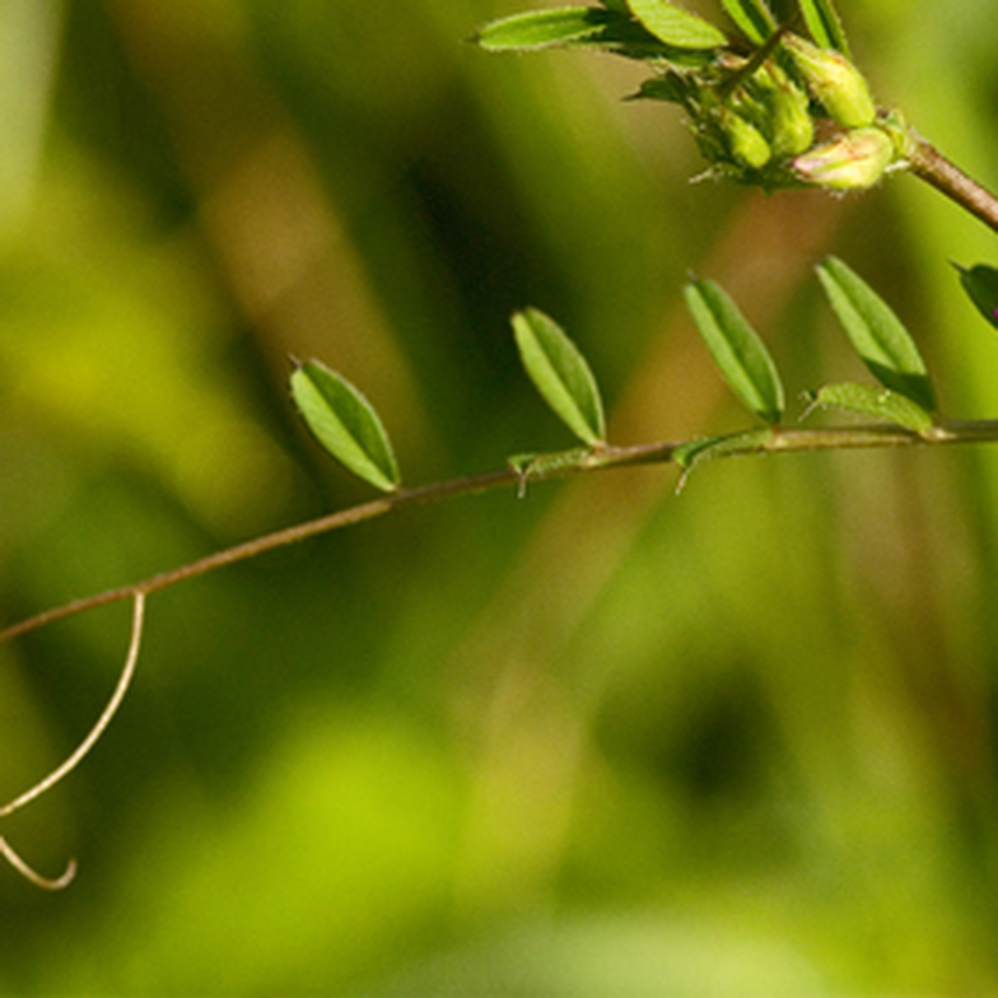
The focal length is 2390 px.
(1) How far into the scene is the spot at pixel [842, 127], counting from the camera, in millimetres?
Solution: About 165 mm
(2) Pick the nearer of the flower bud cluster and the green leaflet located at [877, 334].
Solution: The flower bud cluster
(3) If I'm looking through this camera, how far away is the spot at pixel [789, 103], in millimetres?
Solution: About 163 mm
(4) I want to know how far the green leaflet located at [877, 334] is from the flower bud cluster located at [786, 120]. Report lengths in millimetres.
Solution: About 40 mm
